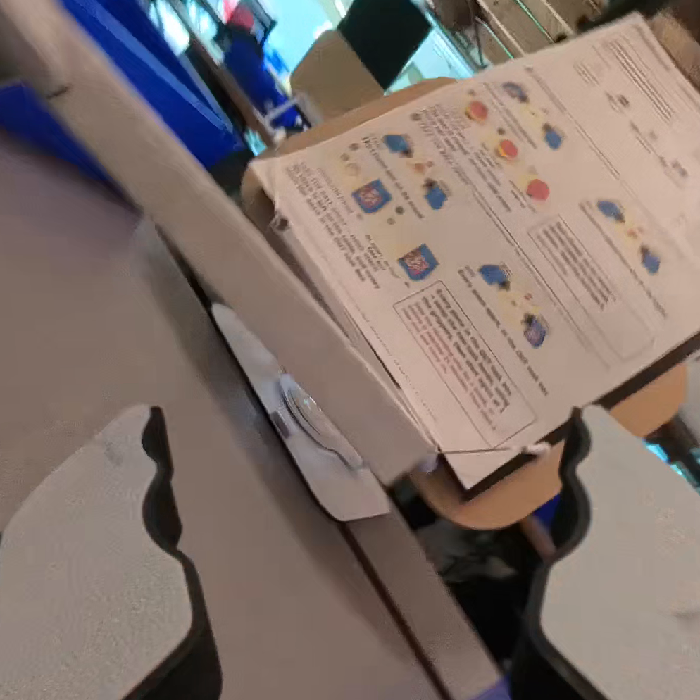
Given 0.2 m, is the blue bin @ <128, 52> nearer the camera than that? No.
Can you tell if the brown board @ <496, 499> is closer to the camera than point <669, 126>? Yes.
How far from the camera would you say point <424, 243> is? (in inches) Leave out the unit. 17.7
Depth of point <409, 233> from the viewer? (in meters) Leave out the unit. 0.451
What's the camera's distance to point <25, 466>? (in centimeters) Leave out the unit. 22.2
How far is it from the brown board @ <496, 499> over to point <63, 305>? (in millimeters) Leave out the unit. 294
